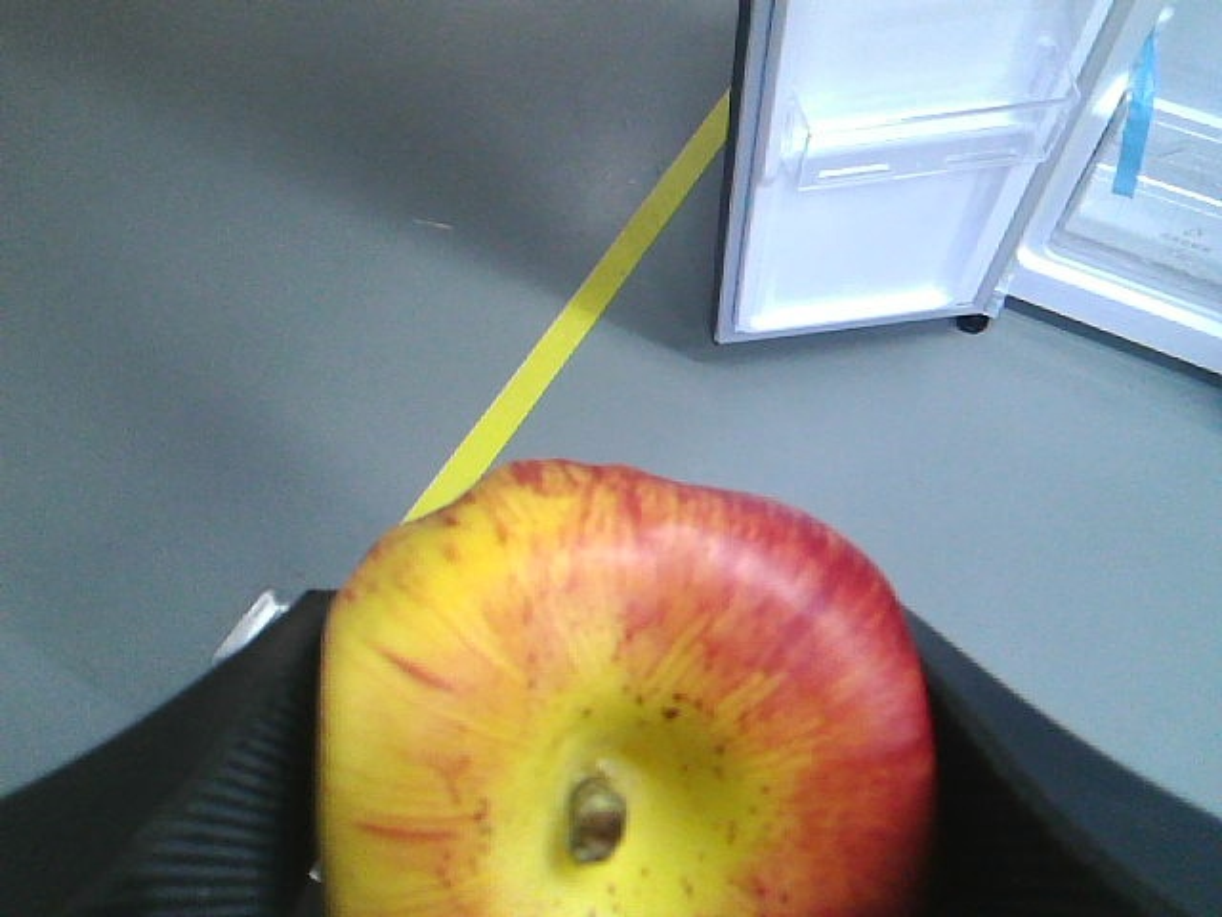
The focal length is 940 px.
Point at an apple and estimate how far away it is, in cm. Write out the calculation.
Pixel: (625, 692)
Edges: (321, 688), (923, 688)
Span in pixels = 923 − 321 = 602 px
Real span ≈ 6.0 cm
Distance = focal length × real span / span in pixels = 940 × 6.0 / 602 = 9.4 cm
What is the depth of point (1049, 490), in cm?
126.5
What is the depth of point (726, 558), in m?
0.098
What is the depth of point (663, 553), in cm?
9.7
